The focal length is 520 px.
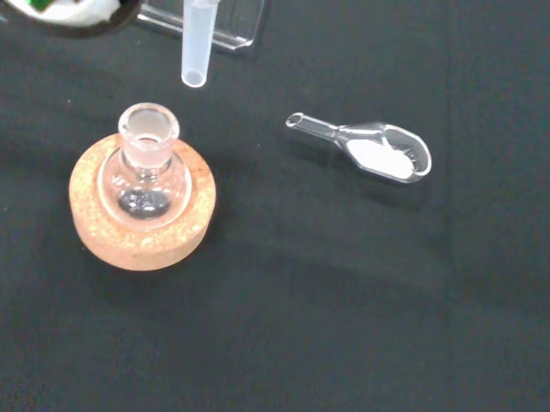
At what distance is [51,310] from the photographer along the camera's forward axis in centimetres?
28.2

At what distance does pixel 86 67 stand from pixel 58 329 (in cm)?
17.7

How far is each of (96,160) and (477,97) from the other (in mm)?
316

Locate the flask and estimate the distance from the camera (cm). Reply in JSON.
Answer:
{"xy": [148, 164], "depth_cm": 25.5}

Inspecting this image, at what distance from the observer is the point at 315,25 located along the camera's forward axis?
43.3 cm

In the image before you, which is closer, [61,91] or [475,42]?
[61,91]

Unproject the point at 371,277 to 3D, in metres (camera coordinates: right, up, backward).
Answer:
(0.061, -0.046, -0.342)

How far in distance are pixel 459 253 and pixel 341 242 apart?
0.288ft

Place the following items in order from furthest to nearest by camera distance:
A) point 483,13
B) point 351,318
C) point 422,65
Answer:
1. point 483,13
2. point 422,65
3. point 351,318

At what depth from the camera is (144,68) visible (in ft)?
1.209

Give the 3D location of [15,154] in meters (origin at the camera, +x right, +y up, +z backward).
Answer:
(-0.156, 0.031, -0.315)

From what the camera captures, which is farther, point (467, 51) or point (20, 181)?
point (467, 51)

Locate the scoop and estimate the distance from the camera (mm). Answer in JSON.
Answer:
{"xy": [374, 154], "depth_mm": 374}

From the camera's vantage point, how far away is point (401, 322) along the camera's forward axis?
0.334 m

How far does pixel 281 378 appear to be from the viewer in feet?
0.977

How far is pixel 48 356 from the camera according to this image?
0.891 ft

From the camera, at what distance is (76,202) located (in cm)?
28.2

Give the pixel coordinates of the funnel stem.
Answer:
(196,47)

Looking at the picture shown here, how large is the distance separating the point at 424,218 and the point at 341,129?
3.43 inches

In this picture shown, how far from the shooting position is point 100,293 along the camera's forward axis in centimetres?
29.2
